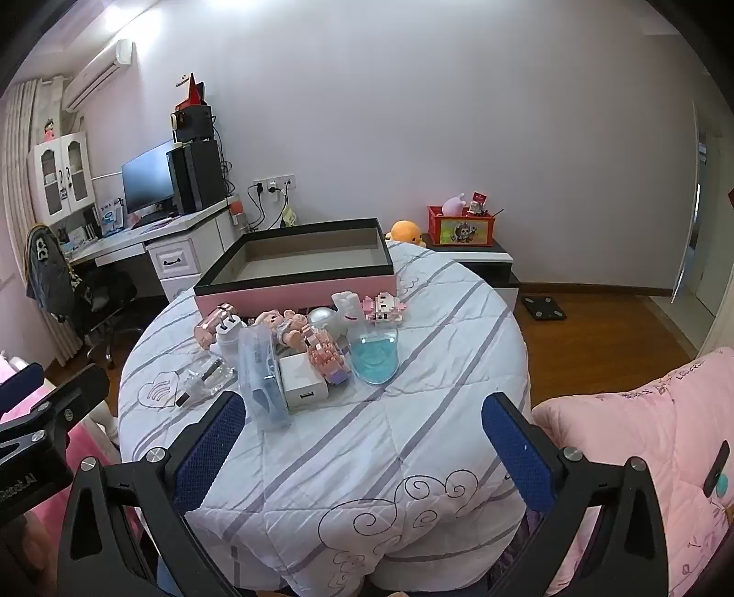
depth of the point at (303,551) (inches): 6
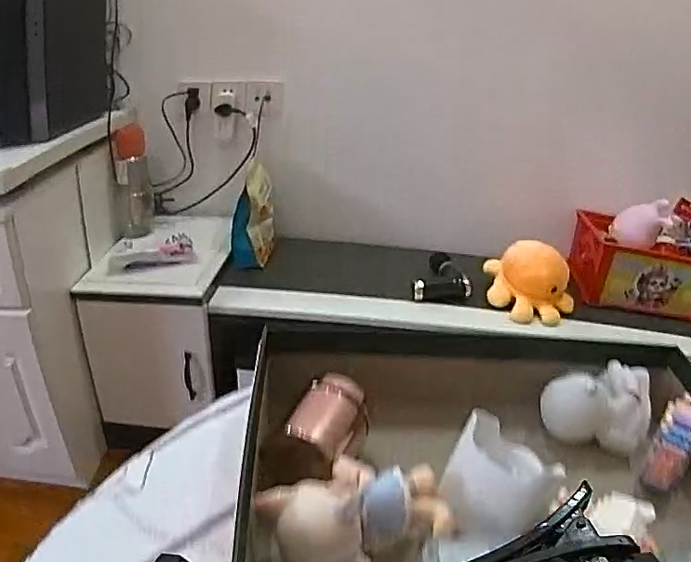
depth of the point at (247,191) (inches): 47
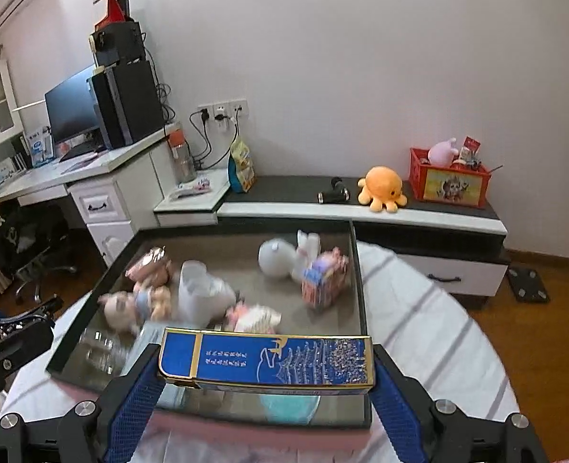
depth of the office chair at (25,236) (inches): 49
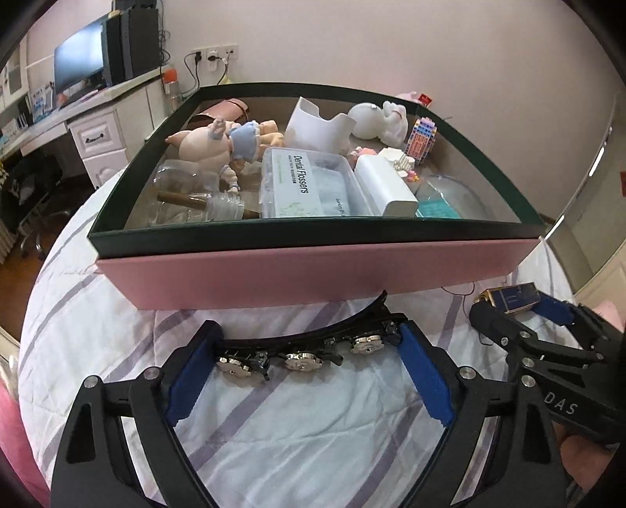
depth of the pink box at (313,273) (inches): 4
